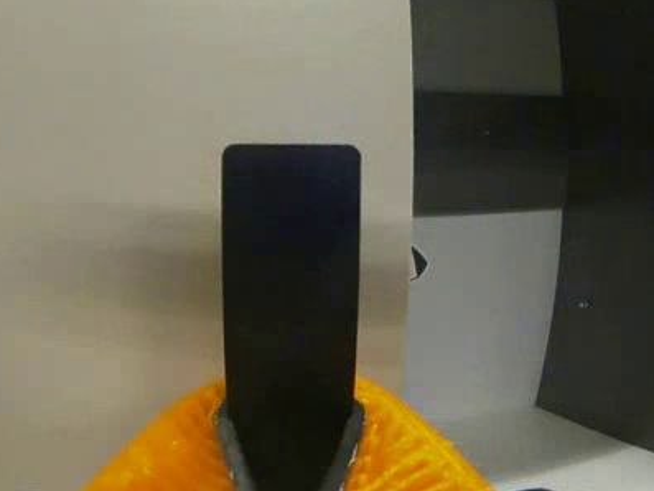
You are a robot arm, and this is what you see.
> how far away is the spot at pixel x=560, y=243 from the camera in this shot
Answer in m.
~0.472 m
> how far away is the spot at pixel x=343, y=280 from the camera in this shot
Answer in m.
~0.105 m
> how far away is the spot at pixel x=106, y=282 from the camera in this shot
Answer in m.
~0.134 m
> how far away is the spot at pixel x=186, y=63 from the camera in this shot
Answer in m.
~0.123 m
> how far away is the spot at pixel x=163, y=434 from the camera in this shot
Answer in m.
~0.113 m
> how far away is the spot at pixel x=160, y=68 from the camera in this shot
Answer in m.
~0.123 m
